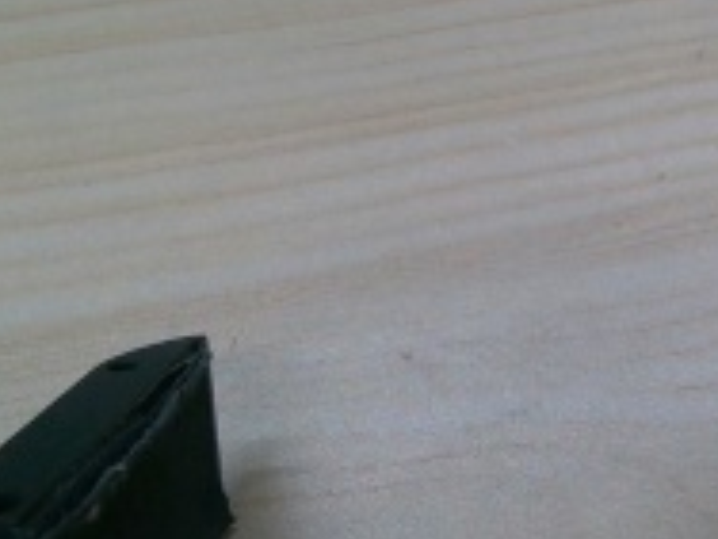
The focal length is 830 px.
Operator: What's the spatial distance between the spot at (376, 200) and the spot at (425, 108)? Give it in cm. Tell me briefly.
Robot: Close to 1.8 centimeters.
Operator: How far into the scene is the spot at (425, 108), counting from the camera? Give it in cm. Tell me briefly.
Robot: 13.1 centimeters or so.
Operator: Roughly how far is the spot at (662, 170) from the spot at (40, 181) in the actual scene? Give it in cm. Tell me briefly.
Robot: They're about 9.4 centimeters apart.
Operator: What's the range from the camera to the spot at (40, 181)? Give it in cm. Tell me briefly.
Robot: Roughly 13.6 centimeters from the viewpoint.
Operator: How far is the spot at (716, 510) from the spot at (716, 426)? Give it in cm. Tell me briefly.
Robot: About 1.1 centimeters, straight-line.
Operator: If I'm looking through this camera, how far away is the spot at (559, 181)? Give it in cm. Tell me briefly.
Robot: I'd estimate 11.8 centimeters.
